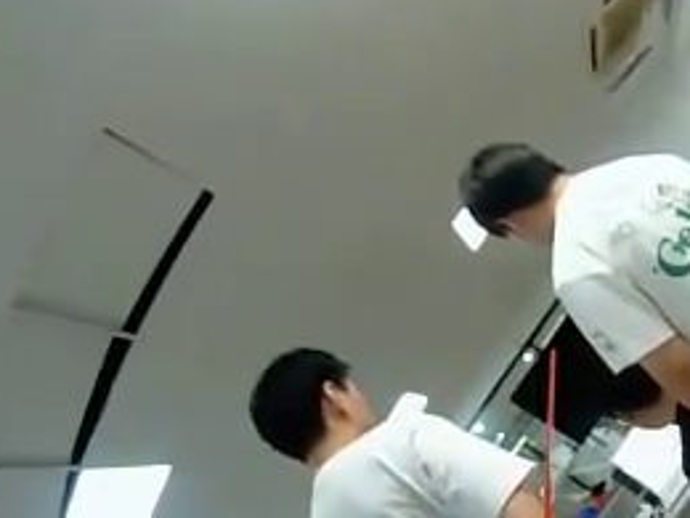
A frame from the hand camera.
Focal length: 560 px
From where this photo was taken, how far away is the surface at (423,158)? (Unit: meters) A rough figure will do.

2.91 m

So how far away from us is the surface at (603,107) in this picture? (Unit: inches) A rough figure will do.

158 in

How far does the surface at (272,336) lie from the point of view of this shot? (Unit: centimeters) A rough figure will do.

280 cm

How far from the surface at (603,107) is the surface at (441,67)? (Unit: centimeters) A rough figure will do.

212 cm

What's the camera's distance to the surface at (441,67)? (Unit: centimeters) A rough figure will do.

258 cm

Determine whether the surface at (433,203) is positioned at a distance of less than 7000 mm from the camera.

yes

